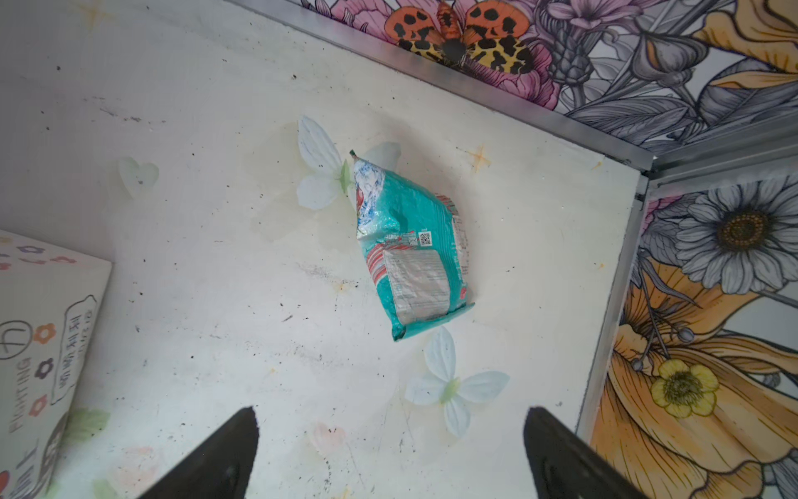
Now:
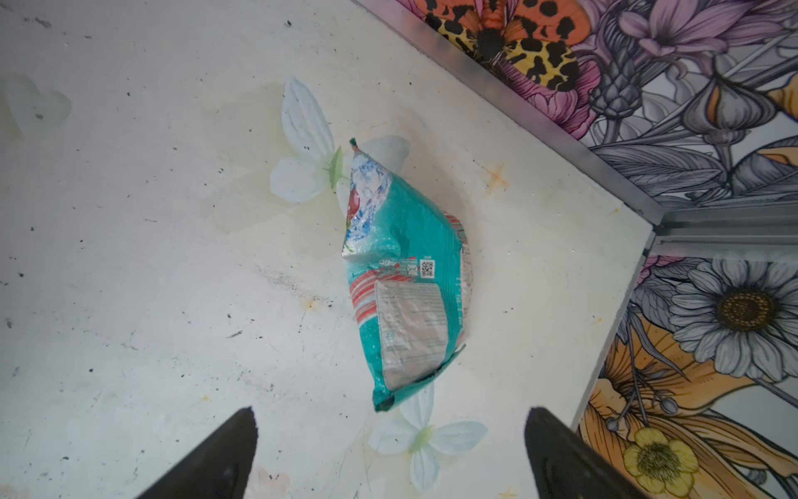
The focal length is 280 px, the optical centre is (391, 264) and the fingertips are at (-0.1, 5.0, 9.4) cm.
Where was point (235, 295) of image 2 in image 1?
[284, 288]
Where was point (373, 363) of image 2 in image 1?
[389, 308]
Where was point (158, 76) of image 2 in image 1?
[210, 137]
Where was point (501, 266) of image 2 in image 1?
[496, 232]
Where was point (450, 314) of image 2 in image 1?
[450, 272]
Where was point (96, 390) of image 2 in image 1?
[197, 371]
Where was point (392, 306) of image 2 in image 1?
[398, 267]
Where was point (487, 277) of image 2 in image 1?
[485, 243]
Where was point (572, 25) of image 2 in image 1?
[514, 21]
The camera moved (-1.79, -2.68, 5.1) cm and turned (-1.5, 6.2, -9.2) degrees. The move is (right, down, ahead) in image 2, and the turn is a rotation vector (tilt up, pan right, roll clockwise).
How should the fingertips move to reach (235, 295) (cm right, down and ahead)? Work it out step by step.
Same point in image 1: (284, 288)
Lens distortion: small
Corrected for the turn = (284, 288) rotated by (1.5, -6.2, 9.2) degrees = (246, 261)
Disparity in y = 261 - 295 = -34 px
Pixels from centre = 261 - 264 = -3 px
Depth = (focal length · move down - pixels from centre · move ahead) / disparity = (280 · (-2.68) - (-3) · 5.1) / (-34) = (-750.4 - (-15.3)) / (-34) = -735.1 / (-34) = 21.6 cm
Right of the camera ≈ -12.0 cm
Down from the camera ≈ 2.2 cm
Offset = (right, down, depth) - fingertips = (-12.0, 2.2, 21.6) - (-0.1, 5.0, 9.4) = (-11.9, -2.8, 12.2) cm
Is that point where the fingertips would close? no
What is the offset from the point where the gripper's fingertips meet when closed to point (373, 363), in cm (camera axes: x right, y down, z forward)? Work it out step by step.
Same point in image 1: (389, 308)
Lens distortion: small
Corrected for the turn = (389, 308) rotated by (1.5, -6.2, 9.2) degrees = (352, 298)
Disparity in y = 298 - 363 = -65 px
Pixels from centre = 298 - 264 = 34 px
Depth = (focal length · move down - pixels from centre · move ahead) / disparity = (280 · (-2.68) - 34 · 5.1) / (-65) = (-750.4 - 173.4) / (-65) = -923.8 / (-65) = 14.2 cm
Right of the camera ≈ -0.9 cm
Down from the camera ≈ 4.7 cm
Offset = (right, down, depth) - fingertips = (-0.9, 4.7, 14.2) - (-0.1, 5.0, 9.4) = (-0.8, -0.3, 4.8) cm
Is that point where the fingertips would close? no
